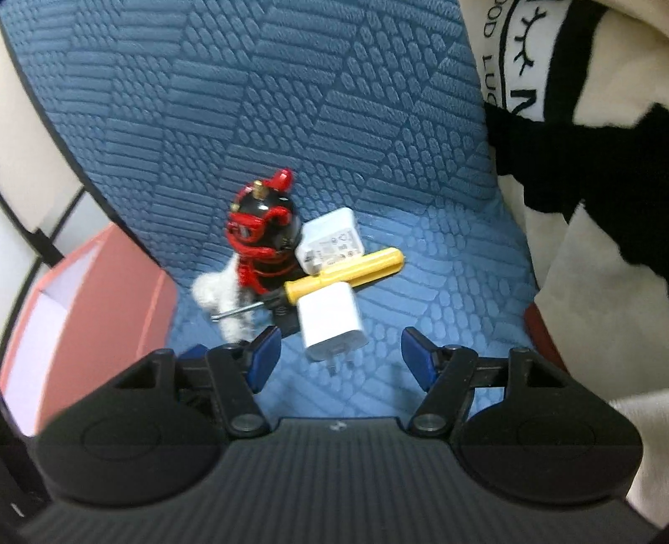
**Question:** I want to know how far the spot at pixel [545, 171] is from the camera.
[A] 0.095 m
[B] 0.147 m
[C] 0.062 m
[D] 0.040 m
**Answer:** B

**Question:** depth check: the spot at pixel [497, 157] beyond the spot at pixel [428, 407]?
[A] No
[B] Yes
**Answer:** B

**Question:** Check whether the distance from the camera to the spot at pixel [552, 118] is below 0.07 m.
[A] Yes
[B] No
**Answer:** B

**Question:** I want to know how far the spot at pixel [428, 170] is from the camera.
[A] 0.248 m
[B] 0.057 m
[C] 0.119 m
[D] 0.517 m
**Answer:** A

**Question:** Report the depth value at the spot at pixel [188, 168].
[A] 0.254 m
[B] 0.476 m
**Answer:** A

